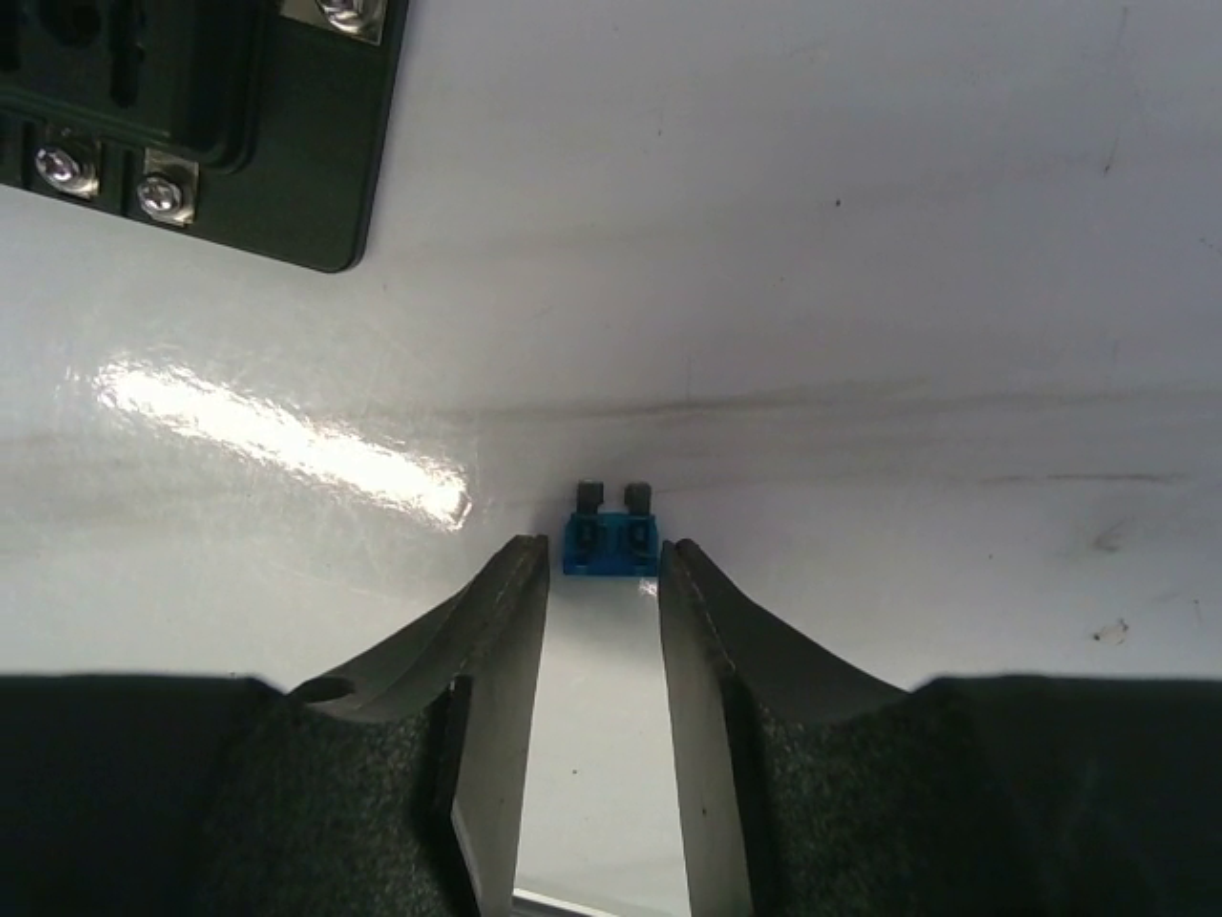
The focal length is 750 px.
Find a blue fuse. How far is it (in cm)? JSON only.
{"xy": [611, 549], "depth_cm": 14.7}
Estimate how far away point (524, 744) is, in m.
0.12
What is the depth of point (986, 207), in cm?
13.3
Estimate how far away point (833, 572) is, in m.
0.16
